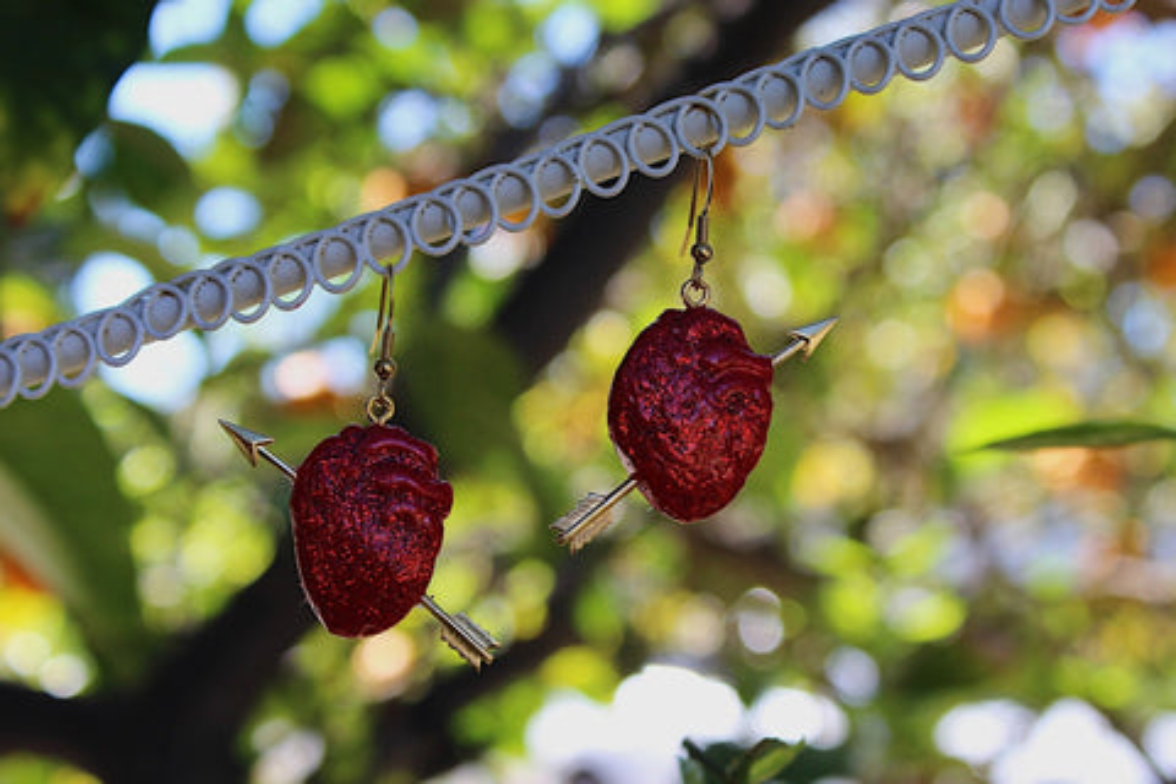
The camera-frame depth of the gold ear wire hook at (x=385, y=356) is 242 mm.
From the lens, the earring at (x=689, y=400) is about 240 mm away.
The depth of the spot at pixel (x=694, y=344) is 240 mm.
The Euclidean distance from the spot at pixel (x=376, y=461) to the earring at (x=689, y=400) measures 39 mm.
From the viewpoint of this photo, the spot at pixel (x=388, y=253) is 225 mm away.
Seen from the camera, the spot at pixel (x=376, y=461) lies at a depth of 238 mm.
